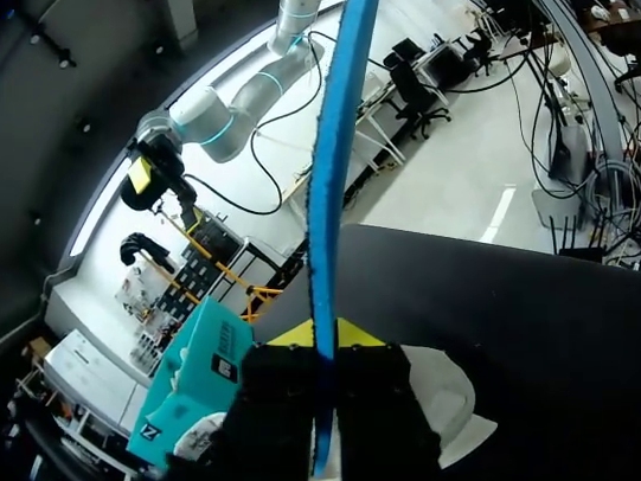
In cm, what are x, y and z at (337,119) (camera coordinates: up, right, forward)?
(3.2, 0.4, 6.0)

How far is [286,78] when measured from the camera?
0.555 m

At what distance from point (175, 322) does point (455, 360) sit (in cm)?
326.0

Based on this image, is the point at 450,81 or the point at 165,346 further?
the point at 450,81

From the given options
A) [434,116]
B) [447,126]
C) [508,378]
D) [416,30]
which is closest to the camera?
[508,378]

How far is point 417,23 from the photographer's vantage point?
305.6 centimetres

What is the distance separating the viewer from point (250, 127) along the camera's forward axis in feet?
1.681

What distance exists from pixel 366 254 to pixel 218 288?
299.6cm

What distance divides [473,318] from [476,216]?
138.9cm

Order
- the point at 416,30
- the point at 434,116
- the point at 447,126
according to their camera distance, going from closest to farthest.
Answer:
1. the point at 447,126
2. the point at 434,116
3. the point at 416,30

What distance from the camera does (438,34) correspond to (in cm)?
309.7

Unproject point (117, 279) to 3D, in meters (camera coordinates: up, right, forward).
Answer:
(-0.584, -2.860, 2.631)

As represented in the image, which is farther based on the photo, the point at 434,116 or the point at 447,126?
the point at 434,116

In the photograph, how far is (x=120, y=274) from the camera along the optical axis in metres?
2.636

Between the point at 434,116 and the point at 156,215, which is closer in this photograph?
the point at 156,215

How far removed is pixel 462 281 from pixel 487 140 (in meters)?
2.116

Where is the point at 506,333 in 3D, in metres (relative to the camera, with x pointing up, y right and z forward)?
(-0.087, 0.166, 0.167)

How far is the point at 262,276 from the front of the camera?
319.1 centimetres

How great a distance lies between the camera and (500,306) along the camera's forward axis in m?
0.191

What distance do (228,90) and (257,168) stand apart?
117.7 centimetres

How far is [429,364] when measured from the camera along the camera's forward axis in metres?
0.133

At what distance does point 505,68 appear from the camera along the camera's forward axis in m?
2.127

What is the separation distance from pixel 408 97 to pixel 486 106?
3.175ft
